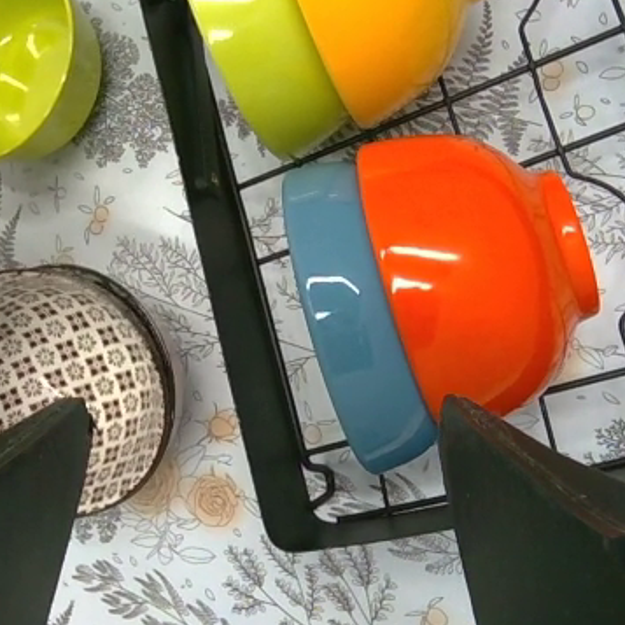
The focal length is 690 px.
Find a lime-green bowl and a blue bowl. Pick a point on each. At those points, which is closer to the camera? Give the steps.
Lime-green bowl: pixel (233, 20), depth ≈ 22.9 cm
Blue bowl: pixel (347, 317), depth ≈ 20.3 cm
Depths: 20.3 < 22.9
Closer to the camera: blue bowl
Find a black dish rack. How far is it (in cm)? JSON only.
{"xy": [216, 245], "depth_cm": 28.7}
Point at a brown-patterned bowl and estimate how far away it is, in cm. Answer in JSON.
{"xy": [49, 370], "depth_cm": 29.0}
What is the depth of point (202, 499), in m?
0.353
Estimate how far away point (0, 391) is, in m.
0.300
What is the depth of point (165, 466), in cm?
36.2
